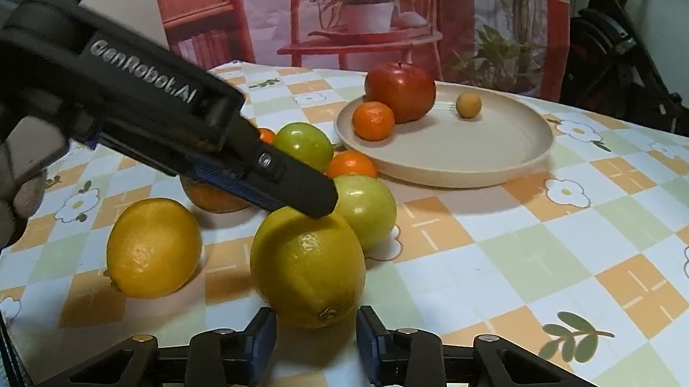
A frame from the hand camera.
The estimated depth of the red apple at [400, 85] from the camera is 31.7 cm.
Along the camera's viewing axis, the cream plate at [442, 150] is 30.5 cm out.
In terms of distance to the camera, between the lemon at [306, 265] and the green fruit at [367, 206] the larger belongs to the green fruit.
